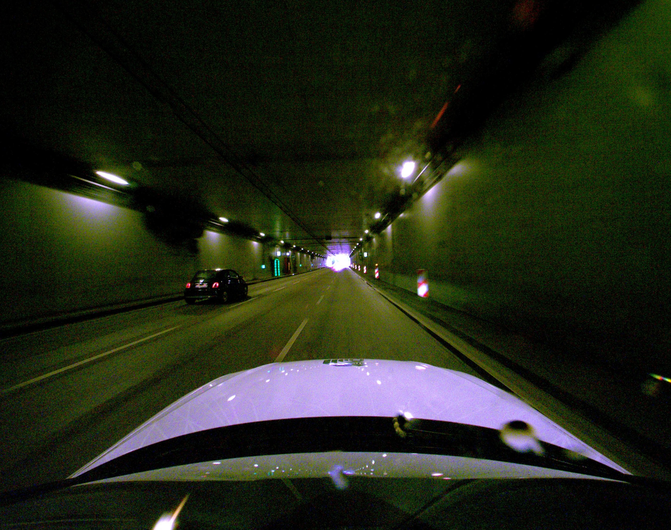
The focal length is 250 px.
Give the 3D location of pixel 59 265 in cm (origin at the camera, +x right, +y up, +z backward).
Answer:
(-905, -6, -810)

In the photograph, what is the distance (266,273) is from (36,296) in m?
22.3

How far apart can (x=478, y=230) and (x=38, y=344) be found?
33.2 feet

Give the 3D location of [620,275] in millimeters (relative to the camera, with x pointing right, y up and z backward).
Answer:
(3384, -141, -3027)

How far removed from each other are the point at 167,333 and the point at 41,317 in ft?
17.0

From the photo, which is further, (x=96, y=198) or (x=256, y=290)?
(x=256, y=290)

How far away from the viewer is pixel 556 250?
392 cm

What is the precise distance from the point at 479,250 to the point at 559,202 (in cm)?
241

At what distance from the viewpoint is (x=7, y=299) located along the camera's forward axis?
22.4 feet

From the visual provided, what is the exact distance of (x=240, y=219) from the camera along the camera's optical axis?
18877 mm

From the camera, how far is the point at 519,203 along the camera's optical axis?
4.67 meters

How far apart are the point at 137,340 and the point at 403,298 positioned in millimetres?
8450

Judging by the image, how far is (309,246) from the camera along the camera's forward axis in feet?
166

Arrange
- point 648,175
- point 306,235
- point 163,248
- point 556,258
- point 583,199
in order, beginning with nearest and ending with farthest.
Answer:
1. point 648,175
2. point 583,199
3. point 556,258
4. point 163,248
5. point 306,235

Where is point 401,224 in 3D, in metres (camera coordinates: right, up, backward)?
(3.47, 2.19, -14.24)

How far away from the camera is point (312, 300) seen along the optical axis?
1101cm

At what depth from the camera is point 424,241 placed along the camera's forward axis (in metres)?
10.2

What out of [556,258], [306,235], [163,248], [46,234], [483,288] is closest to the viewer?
[556,258]

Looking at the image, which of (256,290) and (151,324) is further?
(256,290)

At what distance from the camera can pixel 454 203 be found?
7.38 meters

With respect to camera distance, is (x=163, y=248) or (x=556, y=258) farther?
(x=163, y=248)

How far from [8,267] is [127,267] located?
372 centimetres

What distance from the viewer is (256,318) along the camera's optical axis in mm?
7380
